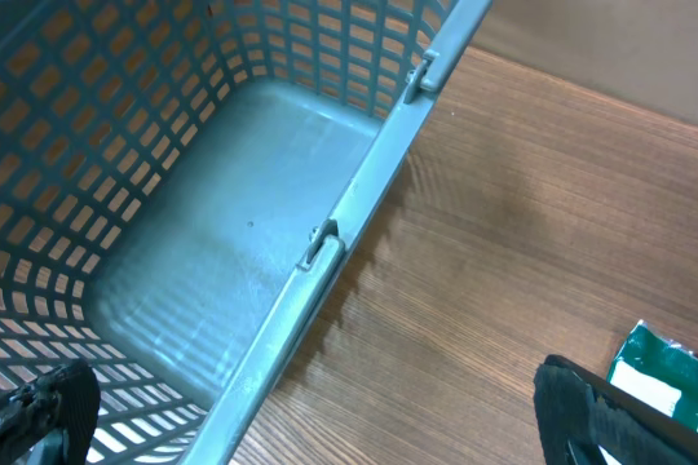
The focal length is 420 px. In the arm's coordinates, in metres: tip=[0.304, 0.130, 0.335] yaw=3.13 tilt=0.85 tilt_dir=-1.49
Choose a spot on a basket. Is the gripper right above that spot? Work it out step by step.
Basket: pixel (157, 142)
Going straight down, the gripper lands at: (351, 401)
Gap right in the image ≈ -0.200 m
Gap up in the image ≈ 0.255 m
Image right, in the arm's axes = (cos(yaw), sin(yaw)) = (cos(3.13), sin(3.13)) = (-1.000, 0.012)
Image up, in the arm's axes = (-sin(yaw), cos(yaw)) = (-0.012, -1.000)
Move = gap right × image right + gap up × image up = -0.200 × (-1.000, 0.012) + 0.255 × (-0.012, -1.000) = (0.197, -0.257) m
New position = tip + move = (0.304, 0.130) + (0.197, -0.257) = (0.501, -0.127) m
Distance to move = √(0.197² + (-0.257)²) = 0.324 m
Lined up (within 0.02 m)? 0.324 ≥ 0.02, so no
